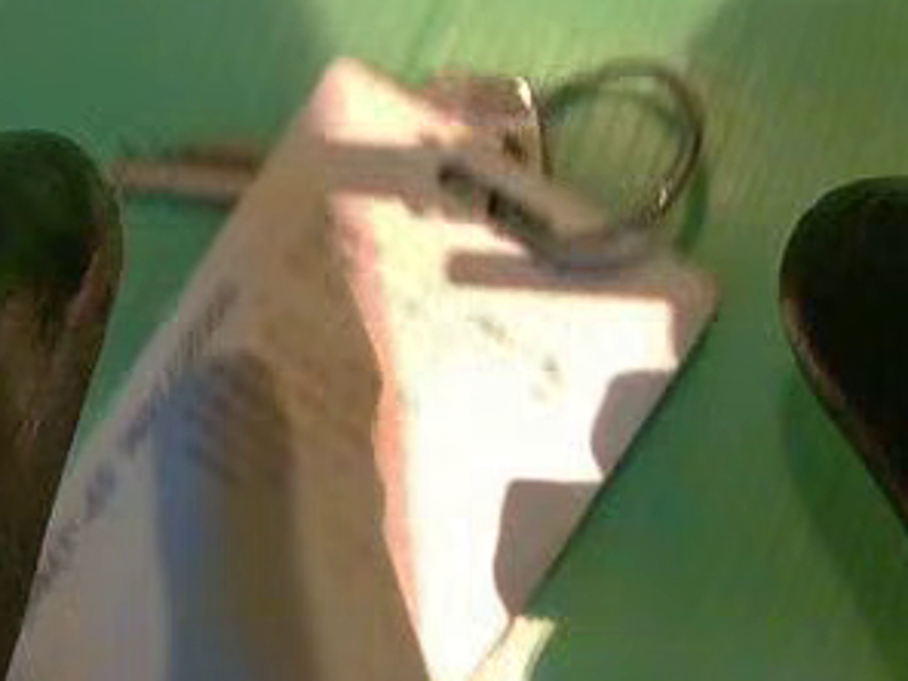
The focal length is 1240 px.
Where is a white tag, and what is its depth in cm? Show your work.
Location: (378, 412)
Edge pixels: (138, 365), (517, 610)
Size in pixels = √((517 − 138)² + (610 − 365)²) = 451 px
Actual size ≈ 4.4 cm
Depth = focal length × actual size / size in pixels = 1240 × 4.4 / 451 = 12.1 cm
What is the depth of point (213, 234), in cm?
12.9
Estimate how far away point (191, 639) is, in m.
0.115
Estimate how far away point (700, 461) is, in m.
0.112
